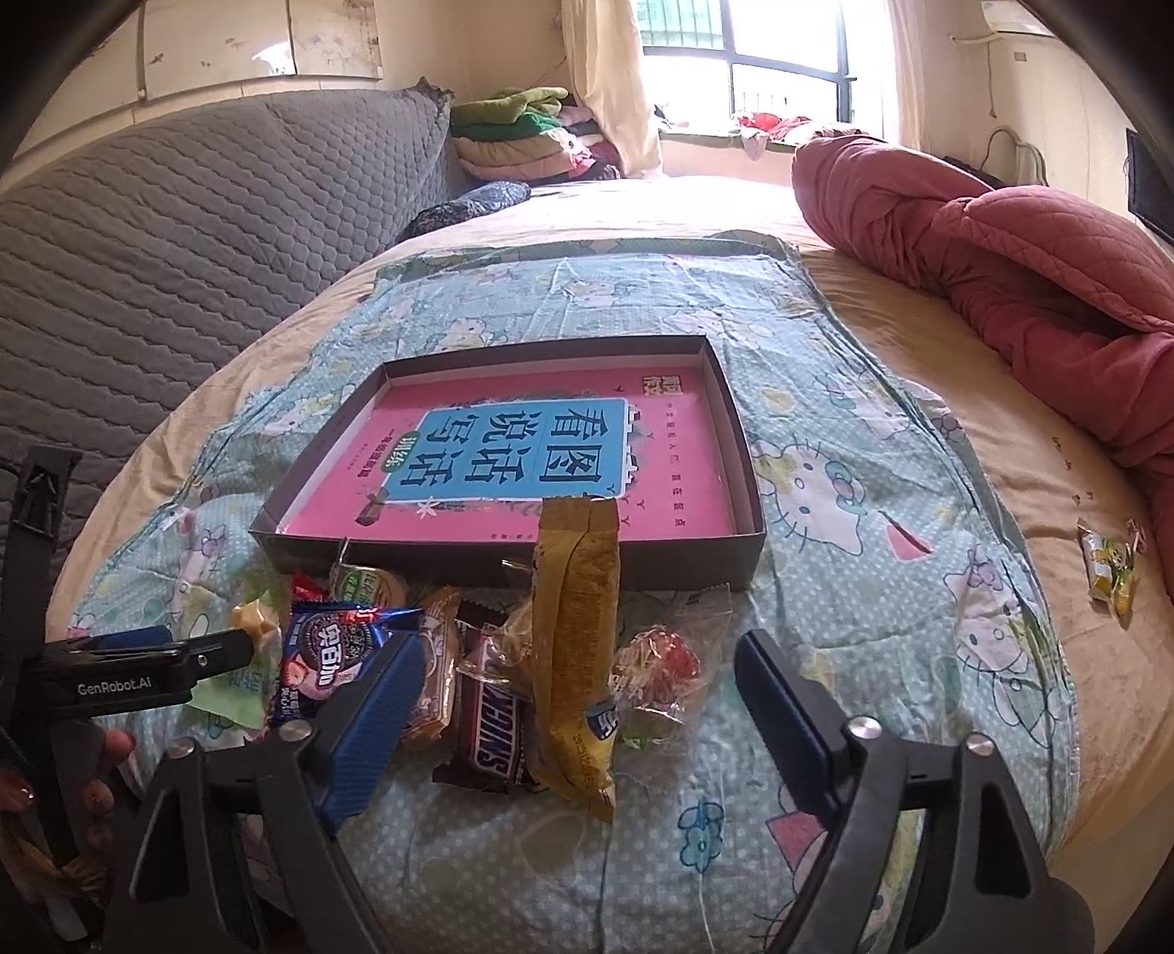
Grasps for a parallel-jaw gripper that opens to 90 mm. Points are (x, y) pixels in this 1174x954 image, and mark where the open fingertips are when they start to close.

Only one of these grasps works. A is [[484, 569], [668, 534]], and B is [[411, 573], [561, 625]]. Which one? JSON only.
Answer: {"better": "A", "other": "finger_hits_object"}

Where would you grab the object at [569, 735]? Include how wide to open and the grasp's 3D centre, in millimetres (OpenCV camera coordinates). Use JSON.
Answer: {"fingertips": [[499, 566], [673, 615]], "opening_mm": 63, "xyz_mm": [0, 25, 148]}

